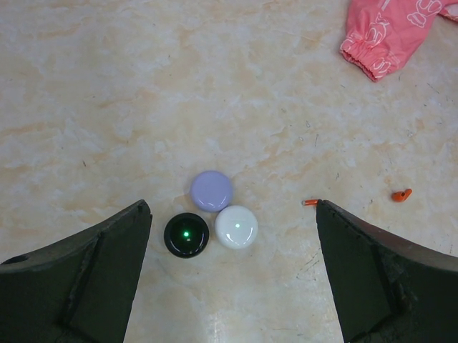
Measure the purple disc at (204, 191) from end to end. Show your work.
Actual size: about 4.8 cm
Endpoints: (190, 191), (232, 191)
Size in the image = 232 - 190 = 42 px
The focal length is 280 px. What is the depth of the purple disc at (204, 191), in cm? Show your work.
Distance from the camera = focal length * actual size / size in the image = 280 * 4.8 / 42 = 32.0 cm
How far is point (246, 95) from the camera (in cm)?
38.7
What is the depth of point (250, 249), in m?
0.32
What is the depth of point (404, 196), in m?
0.35
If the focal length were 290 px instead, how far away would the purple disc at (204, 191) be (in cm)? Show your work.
Distance from the camera = focal length * actual size / size in the image = 290 * 4.8 / 42 = 33.1 cm
